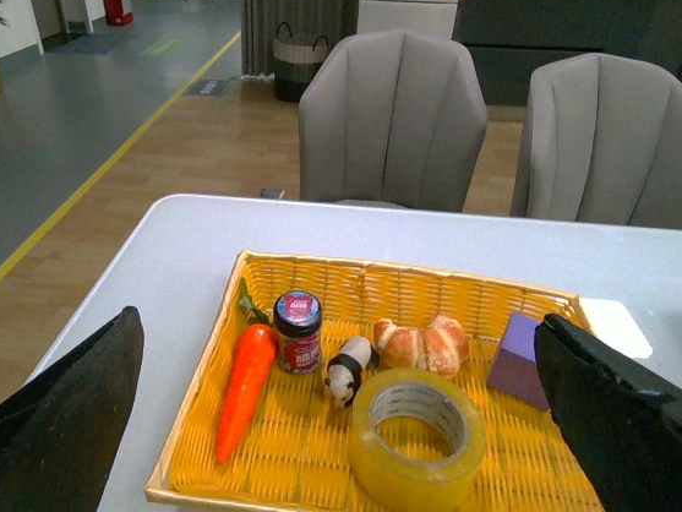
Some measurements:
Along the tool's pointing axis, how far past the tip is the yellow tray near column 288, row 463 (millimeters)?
184 mm or so.

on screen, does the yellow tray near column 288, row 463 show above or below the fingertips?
The yellow tray near column 288, row 463 appears below the fingertips in the picture.

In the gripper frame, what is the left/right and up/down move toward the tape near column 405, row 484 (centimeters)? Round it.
It's 8 cm to the right and 28 cm down in the gripper's frame.

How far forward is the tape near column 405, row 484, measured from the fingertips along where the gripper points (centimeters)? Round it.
Roughly 14 cm.

